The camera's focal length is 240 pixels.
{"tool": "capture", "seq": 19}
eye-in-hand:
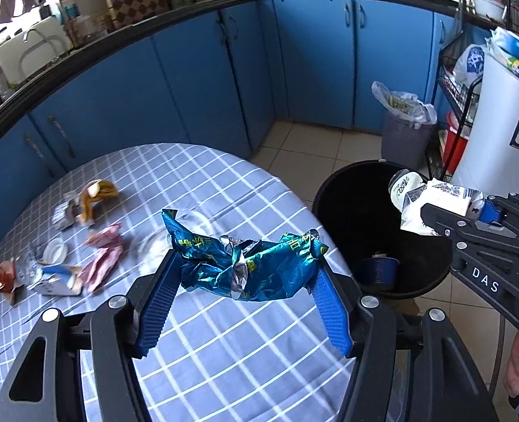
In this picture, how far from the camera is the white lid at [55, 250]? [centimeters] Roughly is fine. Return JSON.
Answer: {"value_cm": 23}
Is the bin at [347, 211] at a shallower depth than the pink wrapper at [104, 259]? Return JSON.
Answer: {"value": false}
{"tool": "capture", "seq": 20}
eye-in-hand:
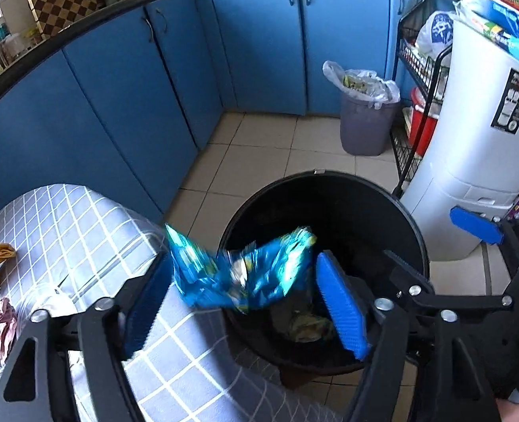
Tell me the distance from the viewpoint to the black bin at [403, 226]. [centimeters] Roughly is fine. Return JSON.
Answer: {"value_cm": 25}
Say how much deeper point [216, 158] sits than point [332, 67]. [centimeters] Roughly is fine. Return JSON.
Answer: {"value_cm": 32}
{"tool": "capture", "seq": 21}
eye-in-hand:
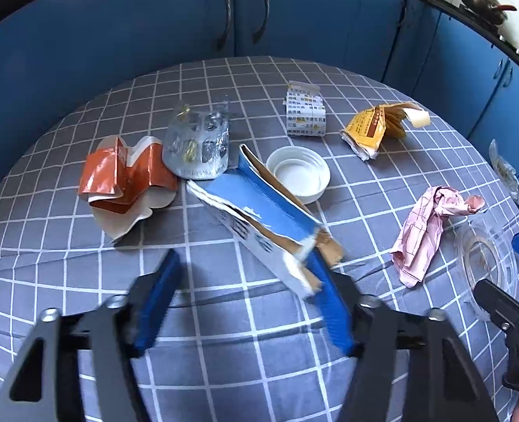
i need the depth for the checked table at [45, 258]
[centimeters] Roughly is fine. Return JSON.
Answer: {"value_cm": 11}
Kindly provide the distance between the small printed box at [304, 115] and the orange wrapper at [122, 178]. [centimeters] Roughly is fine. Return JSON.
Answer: {"value_cm": 13}
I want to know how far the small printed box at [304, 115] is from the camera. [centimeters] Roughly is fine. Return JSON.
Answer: {"value_cm": 17}
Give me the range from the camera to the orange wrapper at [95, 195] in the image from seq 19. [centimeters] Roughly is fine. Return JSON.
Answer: {"value_cm": 24}
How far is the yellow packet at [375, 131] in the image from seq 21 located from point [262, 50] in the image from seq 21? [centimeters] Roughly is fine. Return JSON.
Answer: {"value_cm": 27}
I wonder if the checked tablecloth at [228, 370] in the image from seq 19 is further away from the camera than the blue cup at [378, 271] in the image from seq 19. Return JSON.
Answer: {"value": false}
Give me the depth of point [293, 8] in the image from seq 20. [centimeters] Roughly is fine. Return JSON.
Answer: {"value_cm": 73}
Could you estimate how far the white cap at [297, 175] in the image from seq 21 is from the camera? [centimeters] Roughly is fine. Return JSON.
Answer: {"value_cm": 16}
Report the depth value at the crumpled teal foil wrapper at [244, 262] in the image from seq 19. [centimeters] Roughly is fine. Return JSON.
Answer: {"value_cm": 10}
